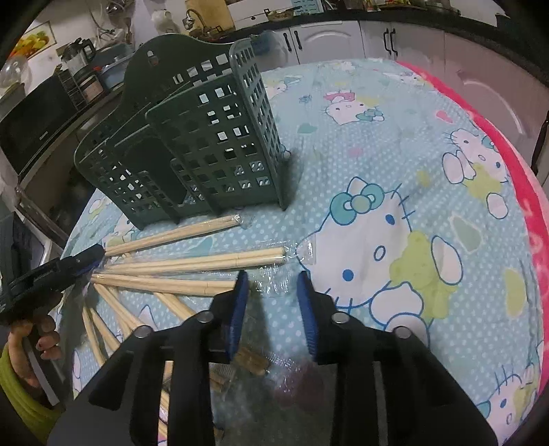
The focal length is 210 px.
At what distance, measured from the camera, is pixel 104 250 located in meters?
0.198

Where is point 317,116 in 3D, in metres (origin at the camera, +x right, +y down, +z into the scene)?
(0.055, -0.136, 0.233)

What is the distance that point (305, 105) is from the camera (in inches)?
10.26

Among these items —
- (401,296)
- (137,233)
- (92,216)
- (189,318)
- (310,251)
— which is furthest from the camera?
(92,216)

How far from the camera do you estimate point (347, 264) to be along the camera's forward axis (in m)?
0.122

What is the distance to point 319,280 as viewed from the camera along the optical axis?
12.1 centimetres

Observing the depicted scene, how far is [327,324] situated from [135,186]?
7.18 inches

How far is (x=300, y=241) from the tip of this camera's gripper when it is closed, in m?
0.034

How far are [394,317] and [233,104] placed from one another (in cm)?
14.7

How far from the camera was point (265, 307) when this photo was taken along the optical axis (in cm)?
12.1

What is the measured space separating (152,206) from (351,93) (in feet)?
0.993

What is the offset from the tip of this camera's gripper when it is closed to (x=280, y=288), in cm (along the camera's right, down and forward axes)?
(0.4, 0.2, -0.4)

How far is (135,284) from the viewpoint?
0.154m

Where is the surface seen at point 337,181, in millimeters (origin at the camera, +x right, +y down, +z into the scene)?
(52, -35, 162)

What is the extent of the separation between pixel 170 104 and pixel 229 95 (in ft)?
0.119

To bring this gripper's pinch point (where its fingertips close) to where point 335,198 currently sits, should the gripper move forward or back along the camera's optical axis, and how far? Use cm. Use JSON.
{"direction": "forward", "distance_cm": 2.4}

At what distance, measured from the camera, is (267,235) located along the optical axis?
0.500 ft

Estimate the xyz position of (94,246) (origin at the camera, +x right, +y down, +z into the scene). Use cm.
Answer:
(-21.3, 2.5, 18.4)

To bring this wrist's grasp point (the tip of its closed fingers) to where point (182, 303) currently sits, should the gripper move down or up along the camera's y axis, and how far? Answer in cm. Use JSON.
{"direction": "down", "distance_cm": 2.0}

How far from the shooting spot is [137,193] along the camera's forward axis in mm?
166

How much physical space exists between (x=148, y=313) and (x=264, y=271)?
0.345 ft

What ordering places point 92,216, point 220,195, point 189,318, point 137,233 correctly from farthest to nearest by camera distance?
point 92,216 > point 137,233 > point 220,195 > point 189,318

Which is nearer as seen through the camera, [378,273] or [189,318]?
[189,318]

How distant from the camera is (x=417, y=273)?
0.338ft

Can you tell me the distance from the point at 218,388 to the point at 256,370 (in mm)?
28

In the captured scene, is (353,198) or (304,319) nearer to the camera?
(304,319)

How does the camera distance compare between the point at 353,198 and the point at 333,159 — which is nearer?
the point at 353,198
